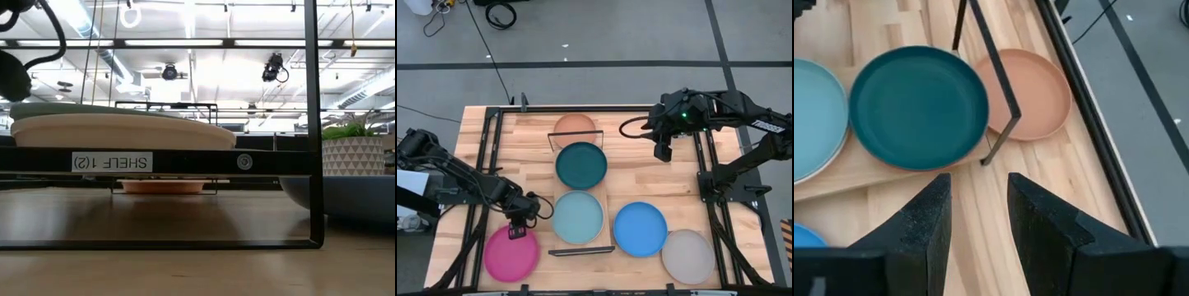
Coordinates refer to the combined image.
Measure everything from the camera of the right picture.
Is the dark teal plate @ (920, 106) left or right of the gripper, and by how much? Round it. -> 6 cm to the left
How far forward of the tool tip is the dark teal plate @ (920, 106), along the tool axis? Round it. -> approximately 32 cm
